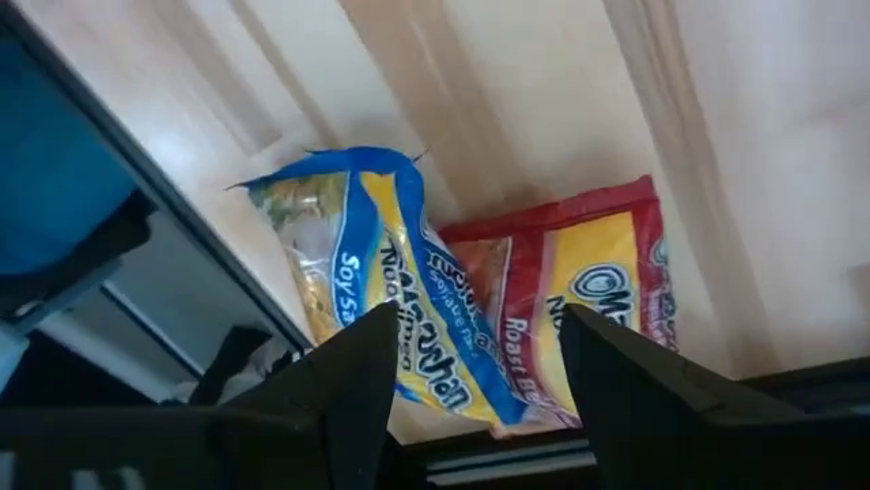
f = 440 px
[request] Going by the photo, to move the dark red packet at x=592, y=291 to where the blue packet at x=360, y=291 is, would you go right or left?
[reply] left
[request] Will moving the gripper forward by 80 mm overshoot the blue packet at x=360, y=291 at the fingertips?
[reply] yes
